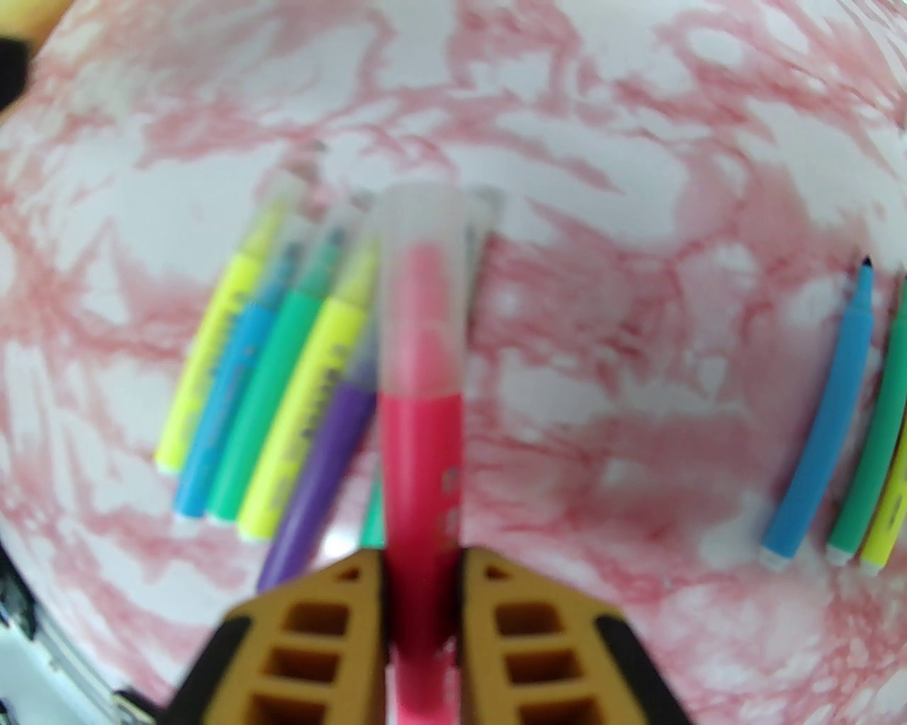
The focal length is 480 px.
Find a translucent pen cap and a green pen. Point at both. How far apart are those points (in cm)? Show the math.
Translucent pen cap: at (423, 217), depth ~ 7.9 cm
Green pen: at (300, 308), depth ~ 15.9 cm
Gap across the image ~ 4.3 cm
Depth gap = 15.9 - 7.9 = 8.0 cm
Distance = sqrt(gap across the image**2 + depth gap**2) = sqrt(4.3**2 + 8.0**2) = 9.1 cm
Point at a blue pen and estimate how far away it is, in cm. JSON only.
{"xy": [256, 321], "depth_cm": 16.3}
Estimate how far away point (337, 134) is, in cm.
17.7
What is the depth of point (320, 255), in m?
0.164
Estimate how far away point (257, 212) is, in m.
0.181
